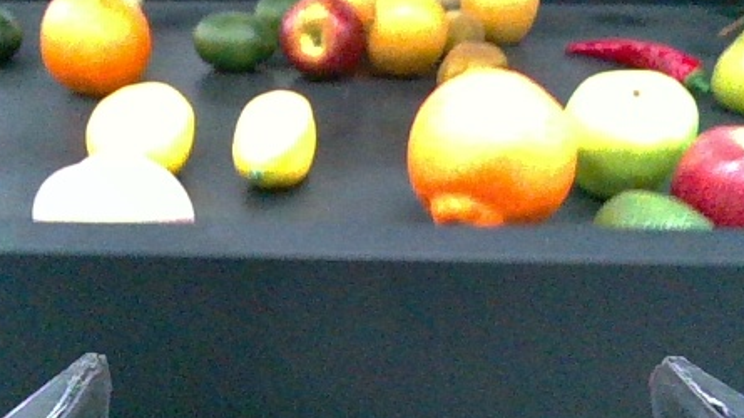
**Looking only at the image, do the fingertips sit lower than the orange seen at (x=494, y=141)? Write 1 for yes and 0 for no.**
1

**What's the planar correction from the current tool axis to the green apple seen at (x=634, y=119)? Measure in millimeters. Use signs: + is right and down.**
[176, 68]

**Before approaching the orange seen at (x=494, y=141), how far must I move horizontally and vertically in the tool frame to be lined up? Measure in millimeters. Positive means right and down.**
[79, 60]

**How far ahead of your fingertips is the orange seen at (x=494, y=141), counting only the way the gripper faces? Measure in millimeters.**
242

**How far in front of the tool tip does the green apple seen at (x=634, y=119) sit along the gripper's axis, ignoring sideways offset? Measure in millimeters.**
297

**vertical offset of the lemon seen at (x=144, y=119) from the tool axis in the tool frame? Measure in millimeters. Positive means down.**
89

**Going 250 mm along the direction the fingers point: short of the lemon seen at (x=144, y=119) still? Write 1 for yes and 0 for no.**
1

